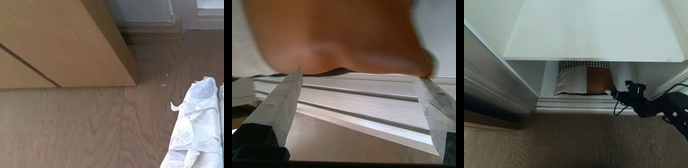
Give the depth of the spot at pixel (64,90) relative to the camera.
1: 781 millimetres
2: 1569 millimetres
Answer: 1
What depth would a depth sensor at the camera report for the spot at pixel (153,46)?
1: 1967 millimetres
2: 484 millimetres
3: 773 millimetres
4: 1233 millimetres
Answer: 3
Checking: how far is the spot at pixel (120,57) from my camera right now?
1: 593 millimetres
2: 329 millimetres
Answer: 1
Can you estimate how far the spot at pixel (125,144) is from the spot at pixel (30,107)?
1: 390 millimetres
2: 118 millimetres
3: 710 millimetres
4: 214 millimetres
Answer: 4
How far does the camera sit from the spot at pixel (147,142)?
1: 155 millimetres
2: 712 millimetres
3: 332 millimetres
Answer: 2
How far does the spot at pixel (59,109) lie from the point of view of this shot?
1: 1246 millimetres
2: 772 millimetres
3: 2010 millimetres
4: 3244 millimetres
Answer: 2
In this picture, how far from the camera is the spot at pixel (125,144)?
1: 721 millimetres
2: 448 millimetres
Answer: 1
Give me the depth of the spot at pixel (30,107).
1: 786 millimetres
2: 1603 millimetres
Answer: 1
